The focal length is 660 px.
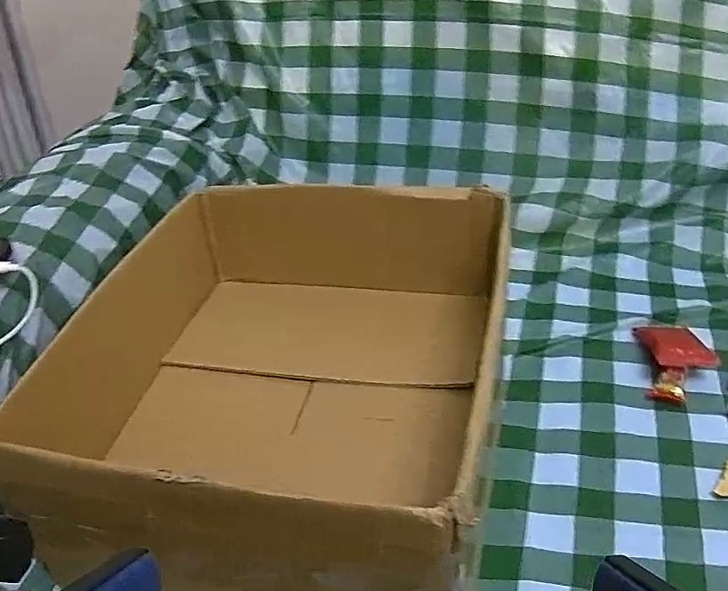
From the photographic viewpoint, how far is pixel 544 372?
1.756ft

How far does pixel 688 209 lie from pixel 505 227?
30.2 centimetres

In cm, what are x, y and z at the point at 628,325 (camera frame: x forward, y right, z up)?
(56.2, 23.5, -2.2)

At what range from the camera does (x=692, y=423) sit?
1.509ft

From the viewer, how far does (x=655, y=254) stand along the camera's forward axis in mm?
651

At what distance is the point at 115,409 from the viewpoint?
1.537 feet

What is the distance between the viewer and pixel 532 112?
0.704 m

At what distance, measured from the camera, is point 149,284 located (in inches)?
20.66

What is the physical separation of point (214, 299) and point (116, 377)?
0.159m

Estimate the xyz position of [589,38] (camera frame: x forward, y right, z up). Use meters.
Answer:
(0.664, 0.242, 0.289)

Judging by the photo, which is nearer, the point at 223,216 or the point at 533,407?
the point at 533,407

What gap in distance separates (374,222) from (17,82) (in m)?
0.824

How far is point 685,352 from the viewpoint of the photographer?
491mm

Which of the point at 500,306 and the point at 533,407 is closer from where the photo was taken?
the point at 500,306

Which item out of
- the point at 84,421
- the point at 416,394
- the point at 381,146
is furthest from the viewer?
the point at 381,146

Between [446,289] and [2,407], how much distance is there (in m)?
0.380

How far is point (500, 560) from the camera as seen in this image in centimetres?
38.0

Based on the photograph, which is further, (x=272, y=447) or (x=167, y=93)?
(x=167, y=93)

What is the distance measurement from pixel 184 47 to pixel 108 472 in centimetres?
64.3

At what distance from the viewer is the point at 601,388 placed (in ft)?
1.664

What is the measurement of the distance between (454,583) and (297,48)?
647mm

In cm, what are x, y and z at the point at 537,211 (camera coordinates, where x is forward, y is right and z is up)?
(66.7, 17.7, 8.9)

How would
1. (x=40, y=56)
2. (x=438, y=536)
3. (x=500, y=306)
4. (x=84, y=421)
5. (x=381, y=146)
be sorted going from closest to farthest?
1. (x=438, y=536)
2. (x=500, y=306)
3. (x=84, y=421)
4. (x=381, y=146)
5. (x=40, y=56)
